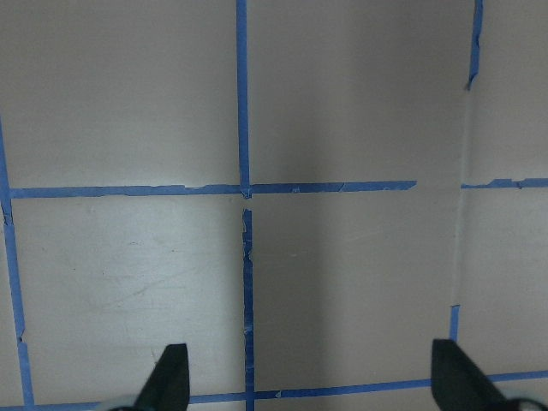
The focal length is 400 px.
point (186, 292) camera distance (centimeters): 42.9
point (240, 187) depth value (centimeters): 41.6
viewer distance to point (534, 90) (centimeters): 43.0
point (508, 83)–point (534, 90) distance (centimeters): 3.3
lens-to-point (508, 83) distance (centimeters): 42.6
